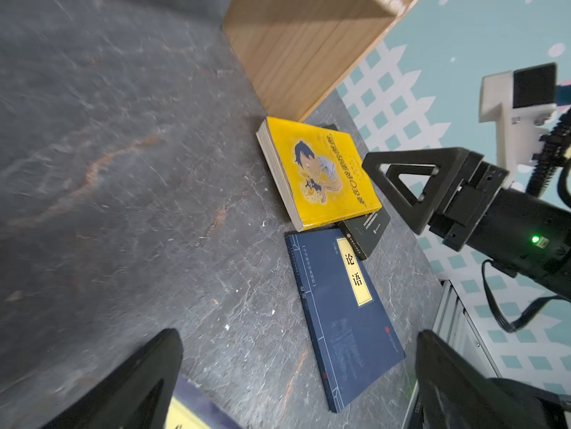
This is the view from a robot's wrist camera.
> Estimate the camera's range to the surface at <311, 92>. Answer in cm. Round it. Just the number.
32
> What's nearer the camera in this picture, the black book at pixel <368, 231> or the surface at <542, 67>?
surface at <542, 67>
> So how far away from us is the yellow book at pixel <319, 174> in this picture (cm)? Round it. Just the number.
34
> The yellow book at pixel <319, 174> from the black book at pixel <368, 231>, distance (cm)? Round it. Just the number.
13
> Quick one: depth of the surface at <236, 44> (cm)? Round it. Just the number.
38
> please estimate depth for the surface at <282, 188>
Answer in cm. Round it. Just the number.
30
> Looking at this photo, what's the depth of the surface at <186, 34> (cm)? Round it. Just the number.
33
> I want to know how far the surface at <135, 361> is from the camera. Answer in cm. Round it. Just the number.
8
